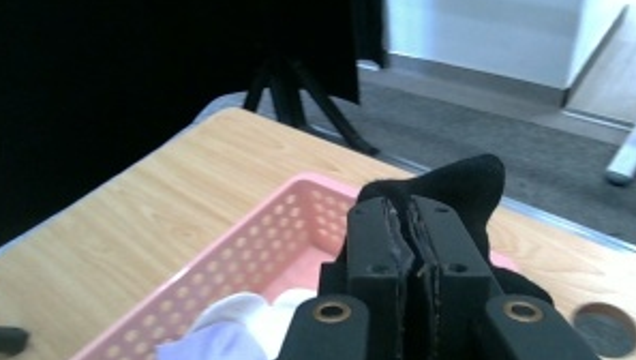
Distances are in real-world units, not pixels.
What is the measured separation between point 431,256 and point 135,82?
1.382 m

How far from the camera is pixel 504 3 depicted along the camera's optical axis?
1507 mm

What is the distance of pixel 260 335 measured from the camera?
381 millimetres

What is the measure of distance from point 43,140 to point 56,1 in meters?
0.332

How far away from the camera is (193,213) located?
1.727 ft

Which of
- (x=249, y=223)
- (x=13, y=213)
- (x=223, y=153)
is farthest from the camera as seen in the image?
(x=13, y=213)

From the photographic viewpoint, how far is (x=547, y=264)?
1.287 ft

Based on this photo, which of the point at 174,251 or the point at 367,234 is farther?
the point at 174,251

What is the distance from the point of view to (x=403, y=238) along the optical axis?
0.320 feet

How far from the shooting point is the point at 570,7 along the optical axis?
138.2cm

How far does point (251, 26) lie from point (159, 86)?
0.350 m

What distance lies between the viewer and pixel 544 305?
0.069 meters

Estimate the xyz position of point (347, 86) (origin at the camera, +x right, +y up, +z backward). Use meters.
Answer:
(0.100, 0.299, -1.522)

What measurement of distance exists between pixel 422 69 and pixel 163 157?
4.797 ft

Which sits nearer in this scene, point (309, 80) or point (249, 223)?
point (249, 223)

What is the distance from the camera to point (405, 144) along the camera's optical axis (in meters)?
1.586

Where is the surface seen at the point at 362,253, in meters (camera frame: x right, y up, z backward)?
(0.008, -0.014, -0.084)

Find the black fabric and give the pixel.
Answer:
(465, 183)
